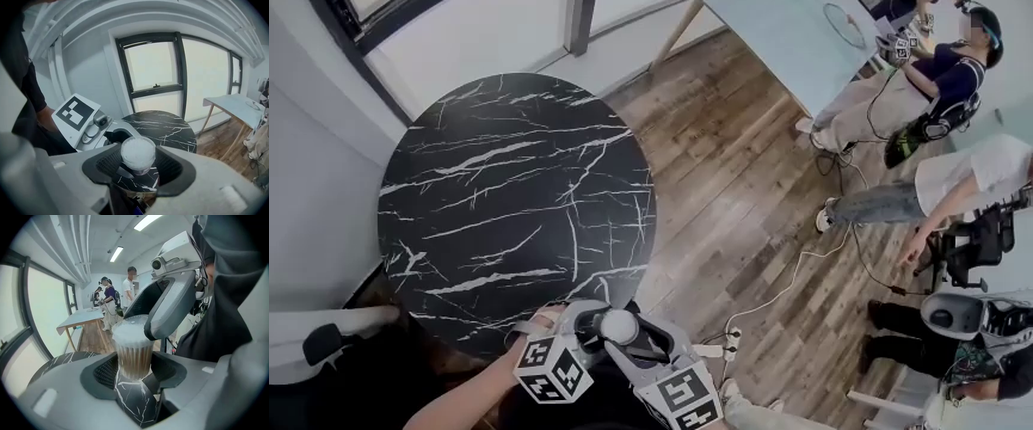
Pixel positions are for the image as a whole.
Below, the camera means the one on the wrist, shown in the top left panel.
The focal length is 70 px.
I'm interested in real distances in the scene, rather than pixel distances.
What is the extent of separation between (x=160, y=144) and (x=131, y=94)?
83.2cm

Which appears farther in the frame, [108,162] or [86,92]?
[86,92]

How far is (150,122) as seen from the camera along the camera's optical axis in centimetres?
64.8

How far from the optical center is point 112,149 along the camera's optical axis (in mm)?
75

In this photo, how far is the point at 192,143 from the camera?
32.2cm

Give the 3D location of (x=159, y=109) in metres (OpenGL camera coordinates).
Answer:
(0.472, -0.040, -1.215)

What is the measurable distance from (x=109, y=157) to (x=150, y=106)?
3.886 feet

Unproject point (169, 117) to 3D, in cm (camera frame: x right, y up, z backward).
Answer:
(35.6, -10.0, -63.9)

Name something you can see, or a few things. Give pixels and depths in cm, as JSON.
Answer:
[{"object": "white lid", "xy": [138, 152], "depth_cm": 9.0}]

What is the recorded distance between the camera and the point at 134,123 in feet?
2.273

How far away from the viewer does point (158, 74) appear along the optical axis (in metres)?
0.989

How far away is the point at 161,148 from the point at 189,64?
4.597ft

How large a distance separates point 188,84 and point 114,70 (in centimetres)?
121.3

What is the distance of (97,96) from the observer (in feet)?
2.679

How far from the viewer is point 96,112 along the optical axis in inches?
4.88

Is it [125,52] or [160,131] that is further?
[125,52]

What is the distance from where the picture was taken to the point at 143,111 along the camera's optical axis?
872mm

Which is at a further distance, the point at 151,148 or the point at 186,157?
the point at 151,148
